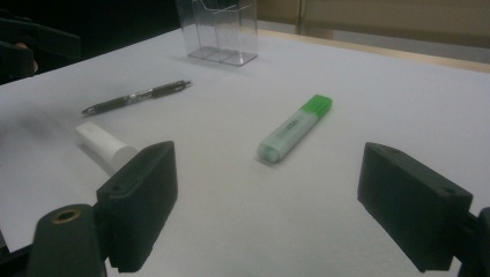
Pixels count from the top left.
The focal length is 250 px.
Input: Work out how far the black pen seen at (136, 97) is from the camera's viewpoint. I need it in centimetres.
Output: roughly 34.5 centimetres
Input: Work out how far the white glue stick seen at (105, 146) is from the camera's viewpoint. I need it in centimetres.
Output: roughly 23.4 centimetres
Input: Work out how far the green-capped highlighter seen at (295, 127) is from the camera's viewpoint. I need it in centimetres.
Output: roughly 25.0 centimetres
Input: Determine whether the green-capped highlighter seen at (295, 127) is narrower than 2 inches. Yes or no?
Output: yes
